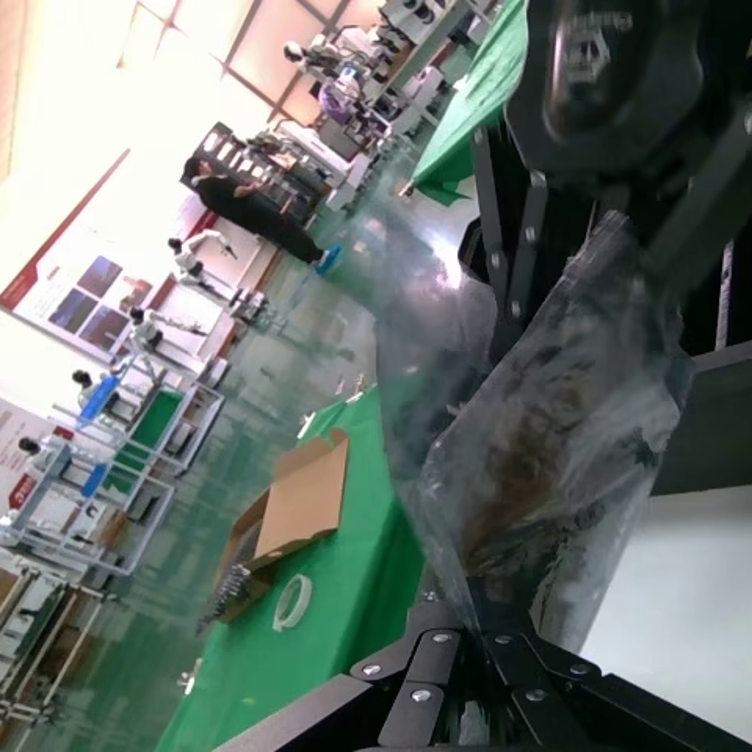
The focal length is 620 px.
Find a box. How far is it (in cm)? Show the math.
Pixel: (296, 513)
Edges: (221, 621), (345, 435)
Size in the image = √((345 - 221)² + (621 - 435)²) = 224 px
Physical size ≈ 44.0 cm
Distance = focal length · physical size / size in the image = 620 · 44.0 / 224 = 121.8 cm
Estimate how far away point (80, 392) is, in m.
6.435
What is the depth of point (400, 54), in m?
4.796
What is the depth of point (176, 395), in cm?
643.6
